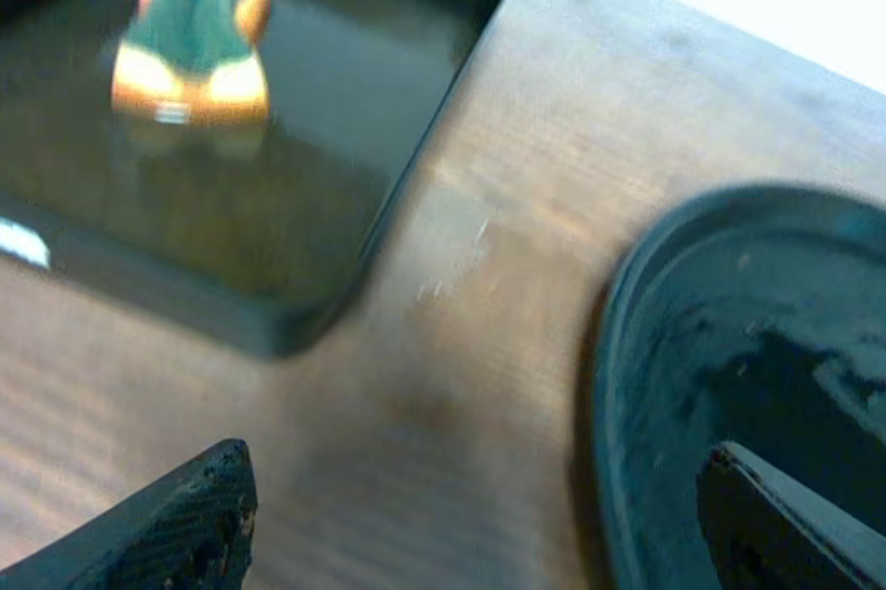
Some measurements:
Query: How much does the wrist need to advance for the fingertips to be even with the tray at 216,226? A rough figure will do.
Result: 126 millimeters
Query: Which way is the tray at 216,226, left or right of the gripper jaws?
Result: left
